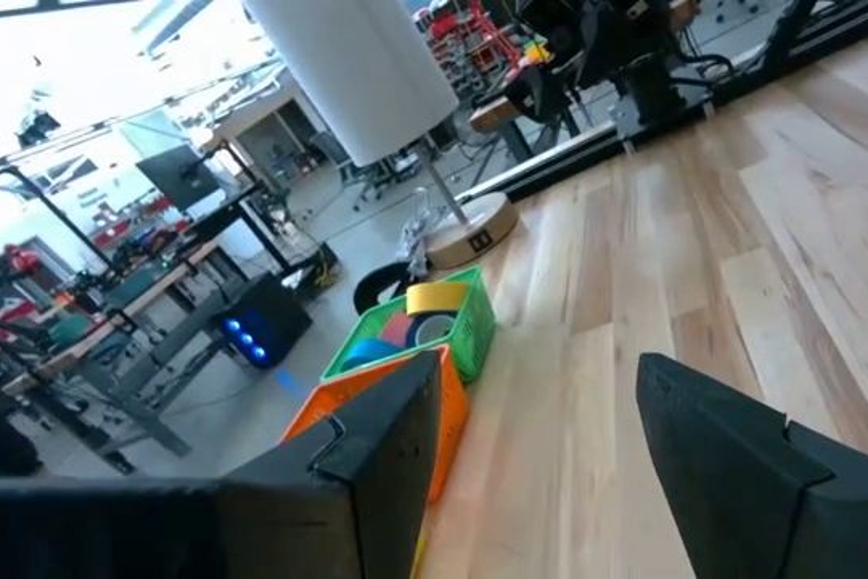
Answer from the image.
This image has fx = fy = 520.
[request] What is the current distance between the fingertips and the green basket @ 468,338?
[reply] approx. 343 millimetres
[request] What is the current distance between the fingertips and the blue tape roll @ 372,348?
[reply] approx. 391 millimetres
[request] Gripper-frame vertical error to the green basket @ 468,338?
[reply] 133 millimetres down
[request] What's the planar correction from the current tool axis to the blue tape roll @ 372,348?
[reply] 130 millimetres left and 154 millimetres down
